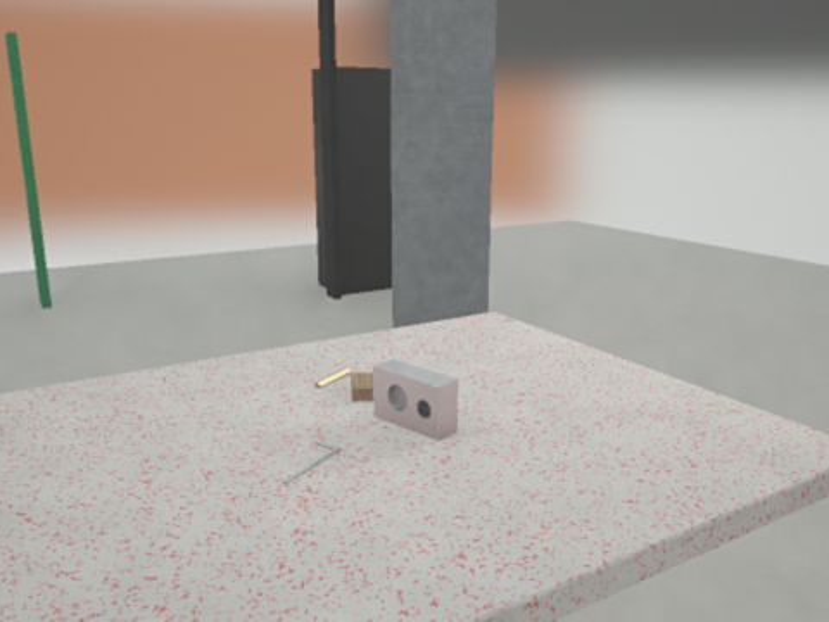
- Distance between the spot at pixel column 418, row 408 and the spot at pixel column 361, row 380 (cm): 12.6 centimetres
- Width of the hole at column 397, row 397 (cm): 2.9 centimetres
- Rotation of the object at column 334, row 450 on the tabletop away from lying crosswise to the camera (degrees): 59 deg
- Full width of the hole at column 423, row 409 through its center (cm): 2.0 centimetres
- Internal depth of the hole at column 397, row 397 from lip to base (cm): 0.9 centimetres
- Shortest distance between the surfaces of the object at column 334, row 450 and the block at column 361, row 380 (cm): 11.0 centimetres
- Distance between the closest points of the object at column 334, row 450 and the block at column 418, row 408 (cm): 7.8 centimetres
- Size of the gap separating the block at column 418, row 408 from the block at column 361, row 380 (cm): 2.9 centimetres
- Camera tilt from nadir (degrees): 75 deg
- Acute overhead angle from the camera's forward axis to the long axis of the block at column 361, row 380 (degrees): 5 deg
